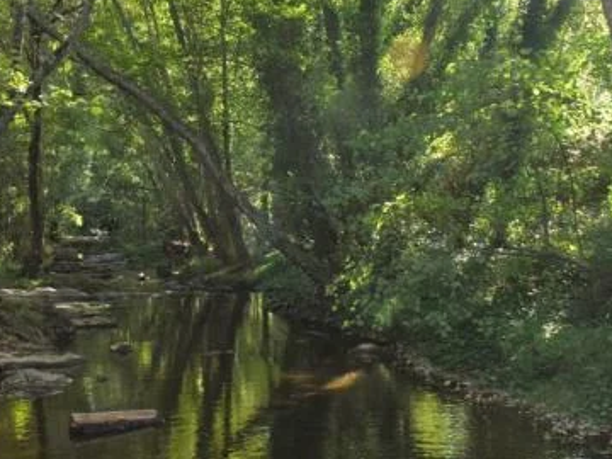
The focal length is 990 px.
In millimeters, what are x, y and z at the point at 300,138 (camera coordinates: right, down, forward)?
(-173, -2244, 24882)

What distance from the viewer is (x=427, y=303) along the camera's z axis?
19.8 metres

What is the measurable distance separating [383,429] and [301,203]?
10.2 metres

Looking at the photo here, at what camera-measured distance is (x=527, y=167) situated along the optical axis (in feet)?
60.6

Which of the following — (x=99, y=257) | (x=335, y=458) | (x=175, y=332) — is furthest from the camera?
(x=99, y=257)

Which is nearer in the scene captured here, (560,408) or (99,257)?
(560,408)

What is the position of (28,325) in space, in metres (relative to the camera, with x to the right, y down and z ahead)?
(-6.46, 2.23, 22.55)

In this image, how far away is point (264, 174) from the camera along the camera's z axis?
27.4 m

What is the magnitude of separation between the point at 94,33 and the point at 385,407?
54.7 ft

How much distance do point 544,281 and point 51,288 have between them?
18199 mm

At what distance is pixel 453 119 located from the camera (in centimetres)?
1873

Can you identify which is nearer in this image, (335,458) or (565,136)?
(335,458)

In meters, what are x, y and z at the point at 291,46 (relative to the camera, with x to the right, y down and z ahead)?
(-0.38, -4.44, 24.53)

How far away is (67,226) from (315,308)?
102 ft

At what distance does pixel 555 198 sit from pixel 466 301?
252 centimetres

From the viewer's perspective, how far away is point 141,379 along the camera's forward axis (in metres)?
19.6

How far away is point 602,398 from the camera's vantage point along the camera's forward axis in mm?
15149

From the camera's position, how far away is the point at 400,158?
799 inches

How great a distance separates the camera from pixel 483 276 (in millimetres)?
19589

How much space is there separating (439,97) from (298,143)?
605 cm

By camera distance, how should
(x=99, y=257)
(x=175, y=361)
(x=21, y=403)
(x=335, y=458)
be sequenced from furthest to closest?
(x=99, y=257) → (x=175, y=361) → (x=21, y=403) → (x=335, y=458)

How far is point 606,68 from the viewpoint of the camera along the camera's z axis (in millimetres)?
18791

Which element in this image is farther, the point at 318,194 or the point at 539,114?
the point at 318,194
